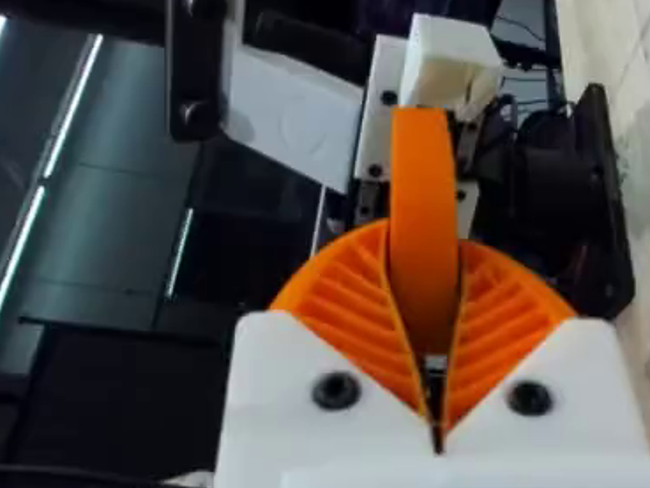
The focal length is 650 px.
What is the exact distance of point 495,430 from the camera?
128 mm

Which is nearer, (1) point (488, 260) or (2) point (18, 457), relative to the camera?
(1) point (488, 260)

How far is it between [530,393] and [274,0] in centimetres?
320.5

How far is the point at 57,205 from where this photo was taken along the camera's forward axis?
10.855 ft

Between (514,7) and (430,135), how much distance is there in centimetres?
235.6

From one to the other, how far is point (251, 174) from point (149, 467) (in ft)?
6.27

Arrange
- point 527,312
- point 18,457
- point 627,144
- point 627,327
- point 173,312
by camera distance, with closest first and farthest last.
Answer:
point 527,312 → point 627,327 → point 627,144 → point 18,457 → point 173,312

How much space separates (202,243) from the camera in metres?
3.33

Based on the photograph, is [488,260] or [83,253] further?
[83,253]

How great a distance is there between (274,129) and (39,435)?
5.490 ft

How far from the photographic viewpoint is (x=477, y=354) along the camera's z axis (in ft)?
0.51

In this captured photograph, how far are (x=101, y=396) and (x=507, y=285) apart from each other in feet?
6.01

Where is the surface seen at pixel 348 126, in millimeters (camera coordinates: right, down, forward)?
(13, -61, 335)

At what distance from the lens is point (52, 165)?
3.10 meters

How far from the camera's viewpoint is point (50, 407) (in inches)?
71.70

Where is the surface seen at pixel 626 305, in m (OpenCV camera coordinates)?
(0.198, 0.041, 0.404)

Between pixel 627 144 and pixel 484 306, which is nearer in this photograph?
pixel 484 306

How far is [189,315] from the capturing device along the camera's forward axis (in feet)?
10.57

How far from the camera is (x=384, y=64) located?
0.959 ft

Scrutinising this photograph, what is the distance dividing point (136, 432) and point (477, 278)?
1.80 meters

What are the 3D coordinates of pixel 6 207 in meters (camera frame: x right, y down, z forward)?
(-1.328, -0.159, 2.970)

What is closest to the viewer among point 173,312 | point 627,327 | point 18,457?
point 627,327

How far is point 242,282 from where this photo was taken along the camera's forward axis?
3290mm
